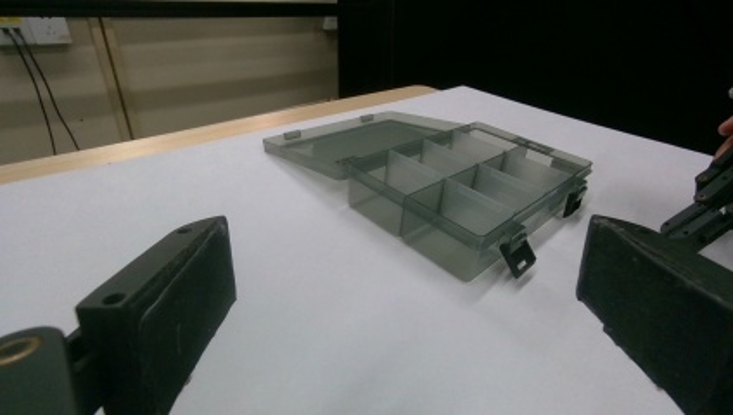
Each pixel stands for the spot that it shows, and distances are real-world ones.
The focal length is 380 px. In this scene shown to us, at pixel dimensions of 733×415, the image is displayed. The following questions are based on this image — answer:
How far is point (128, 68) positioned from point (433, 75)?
1084 millimetres

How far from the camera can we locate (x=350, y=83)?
59.57 inches

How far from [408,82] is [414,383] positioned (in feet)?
4.86

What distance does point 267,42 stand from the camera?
164.8 centimetres

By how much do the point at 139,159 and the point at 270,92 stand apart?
4.938 feet

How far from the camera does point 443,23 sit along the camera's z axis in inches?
51.37

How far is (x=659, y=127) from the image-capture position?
0.88m

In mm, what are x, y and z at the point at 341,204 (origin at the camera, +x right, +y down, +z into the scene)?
(-22, -3, 328)

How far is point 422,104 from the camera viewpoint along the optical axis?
23.47 inches

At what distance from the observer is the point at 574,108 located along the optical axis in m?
1.02

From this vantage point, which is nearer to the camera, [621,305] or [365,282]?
[621,305]

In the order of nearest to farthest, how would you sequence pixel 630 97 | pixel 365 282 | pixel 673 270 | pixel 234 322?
1. pixel 673 270
2. pixel 234 322
3. pixel 365 282
4. pixel 630 97

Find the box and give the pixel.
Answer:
[467, 185]

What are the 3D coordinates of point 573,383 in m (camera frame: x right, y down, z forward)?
(0.110, 0.093, 0.199)

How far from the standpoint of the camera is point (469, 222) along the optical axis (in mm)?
289

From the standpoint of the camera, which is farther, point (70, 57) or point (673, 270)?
point (70, 57)

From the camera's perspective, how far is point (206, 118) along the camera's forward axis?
5.200 ft

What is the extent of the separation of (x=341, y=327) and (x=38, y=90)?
1.39 meters
